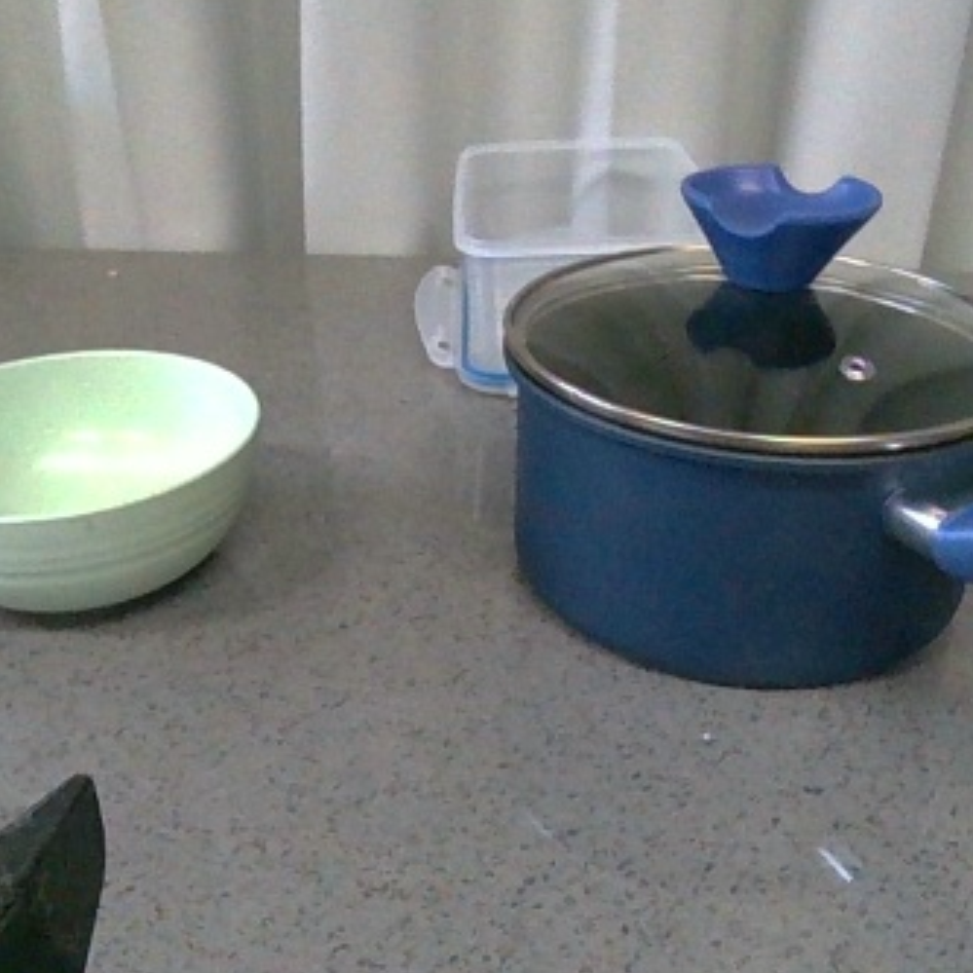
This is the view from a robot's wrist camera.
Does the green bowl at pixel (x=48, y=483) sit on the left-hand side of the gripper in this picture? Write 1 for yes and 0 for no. 1
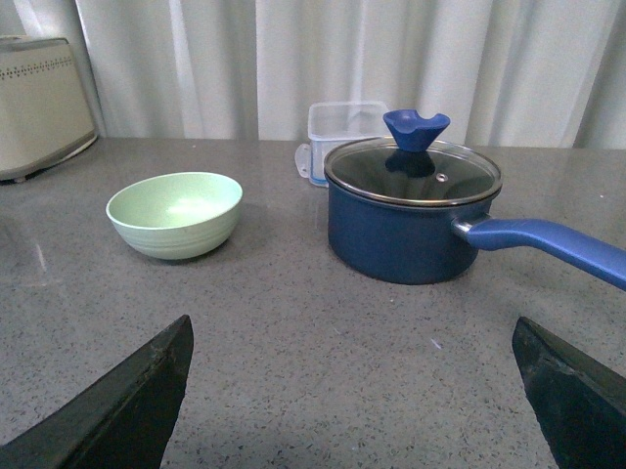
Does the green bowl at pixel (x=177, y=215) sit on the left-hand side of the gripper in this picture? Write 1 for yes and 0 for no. 1
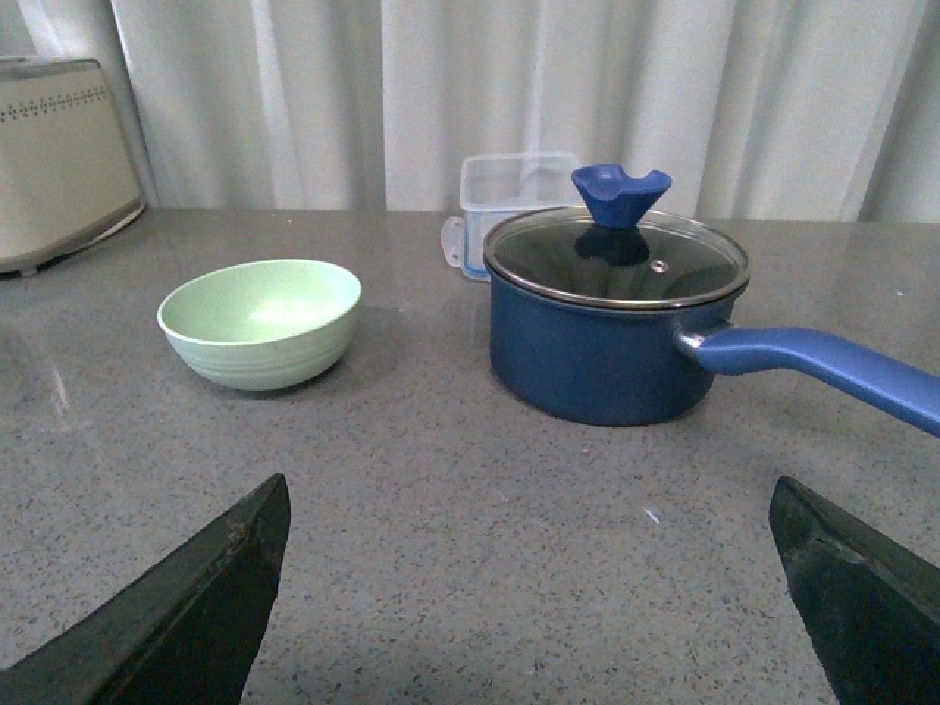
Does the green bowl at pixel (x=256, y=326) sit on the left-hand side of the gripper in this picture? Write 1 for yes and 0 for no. 1
